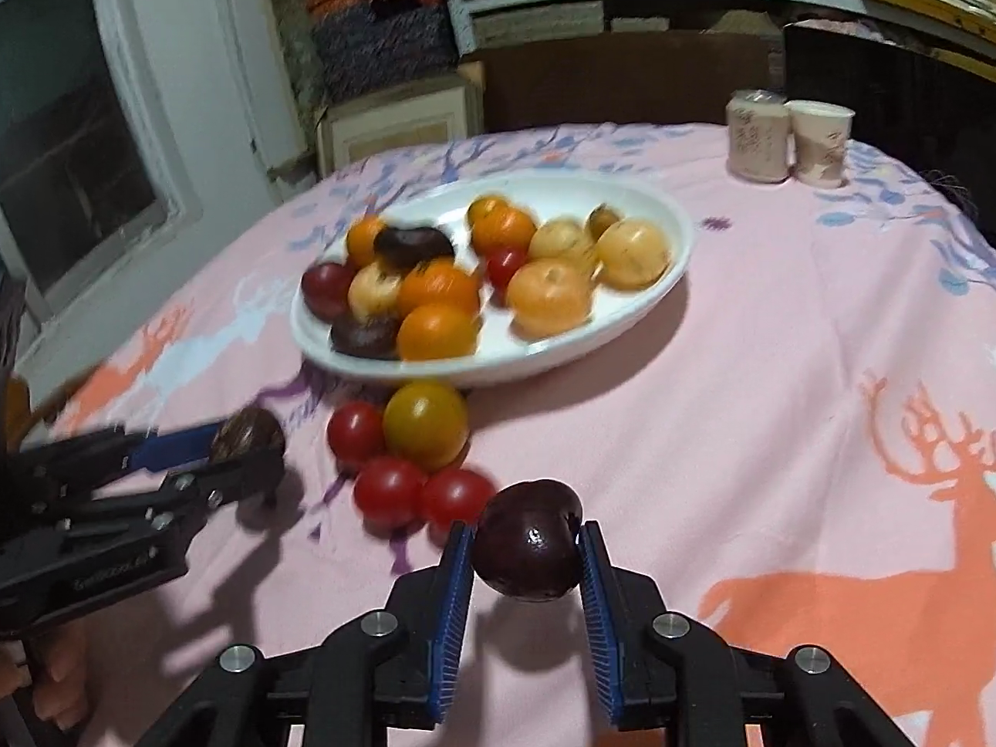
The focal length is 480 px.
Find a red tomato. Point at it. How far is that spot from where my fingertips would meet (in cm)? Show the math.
Where the fingertips would meet: at (531, 546), depth ≈ 12.9 cm
Red tomato: at (389, 483), depth ≈ 17.5 cm
Ahead = object depth - fingertip depth = 17.5 - 12.9 = 4.6 cm
Right of the fingertips ≈ -5.4 cm
Down from the fingertips ≈ -1.1 cm
Distance = √(ahead² + right² + down²) = √(4.6² + (-5.4)² + (-1.1)²) = 7.2 cm
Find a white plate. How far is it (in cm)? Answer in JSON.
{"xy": [543, 190], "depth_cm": 36.1}
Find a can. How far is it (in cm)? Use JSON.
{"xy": [757, 114], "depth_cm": 34.4}
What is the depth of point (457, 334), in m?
0.21
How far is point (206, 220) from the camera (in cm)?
114.3
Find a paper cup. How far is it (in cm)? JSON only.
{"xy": [822, 124], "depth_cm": 32.7}
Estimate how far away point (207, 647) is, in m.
0.15
